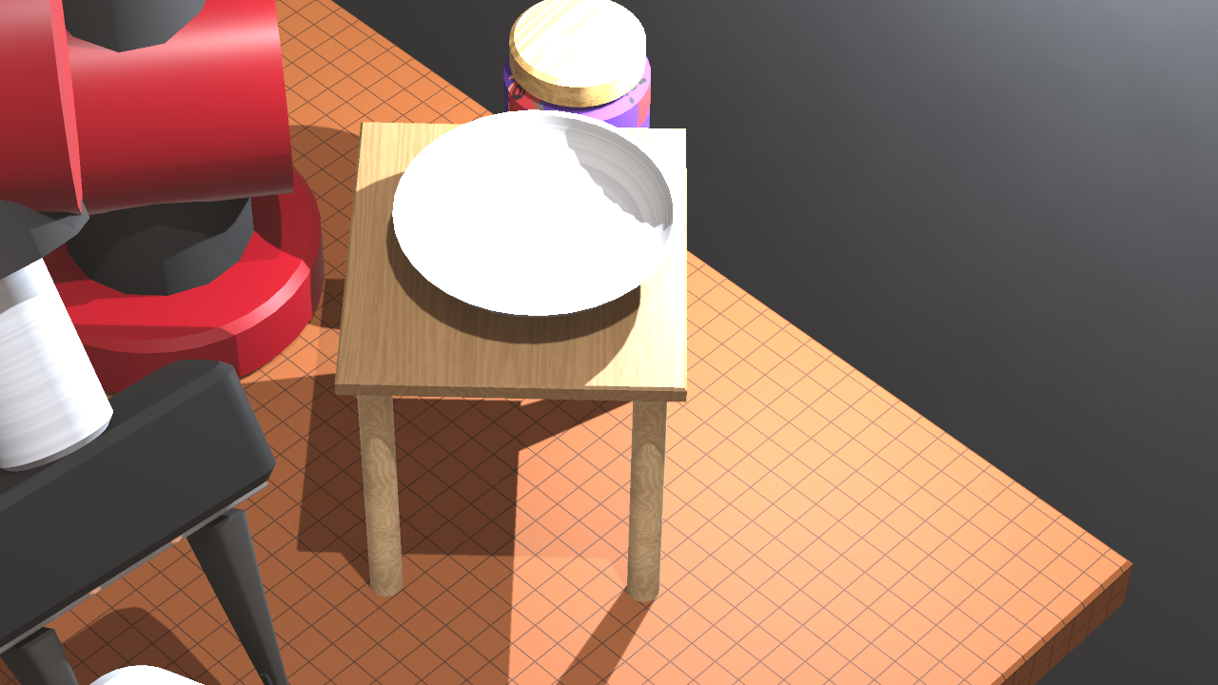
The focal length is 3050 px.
- the bowl seen at (537, 213) breadth (cm): 10.9
- the bowl seen at (537, 213) observed depth (cm): 117.8
